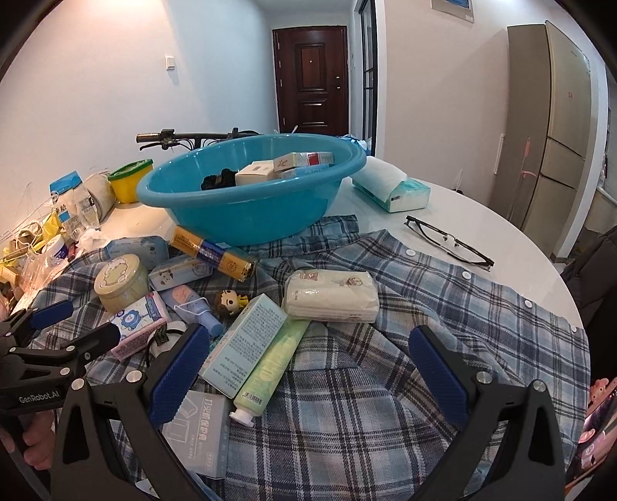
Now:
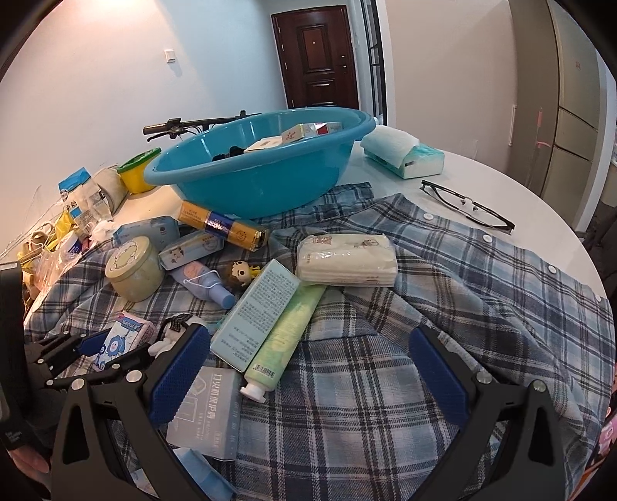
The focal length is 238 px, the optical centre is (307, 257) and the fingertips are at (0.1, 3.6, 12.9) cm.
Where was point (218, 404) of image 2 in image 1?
[209, 427]
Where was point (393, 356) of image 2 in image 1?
[372, 388]
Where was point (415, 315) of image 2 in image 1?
[394, 350]
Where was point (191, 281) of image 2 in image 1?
[181, 306]
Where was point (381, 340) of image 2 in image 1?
[361, 372]
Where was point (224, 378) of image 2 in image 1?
[215, 403]
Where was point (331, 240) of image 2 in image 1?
[317, 276]
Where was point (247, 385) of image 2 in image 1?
[236, 410]
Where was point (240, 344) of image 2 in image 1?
[230, 373]
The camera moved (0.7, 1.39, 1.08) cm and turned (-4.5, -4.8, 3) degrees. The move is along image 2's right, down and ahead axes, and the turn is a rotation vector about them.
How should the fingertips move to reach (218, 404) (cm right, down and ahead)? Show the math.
Same point in image 1: (209, 427)
Lens distortion: too large to triangulate
Depth ≈ 11.9 cm
Right of the camera ≈ -5.5 cm
Down from the camera ≈ 9.1 cm
Offset = (right, down, depth) − fingertips = (-5.5, 9.1, 11.9) − (0.1, 3.6, 12.9) = (-5.6, 5.5, -1.0) cm
Is that point where the fingertips would close? no
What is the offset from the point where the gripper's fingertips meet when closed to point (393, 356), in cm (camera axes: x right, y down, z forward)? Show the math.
Same point in image 1: (372, 388)
Lens distortion: too large to triangulate
Depth ≈ 13.5 cm
Right of the camera ≈ 5.5 cm
Down from the camera ≈ 6.3 cm
Offset = (right, down, depth) − fingertips = (5.5, 6.3, 13.5) − (0.1, 3.6, 12.9) = (5.4, 2.7, 0.6) cm
Is that point where the fingertips would close? no
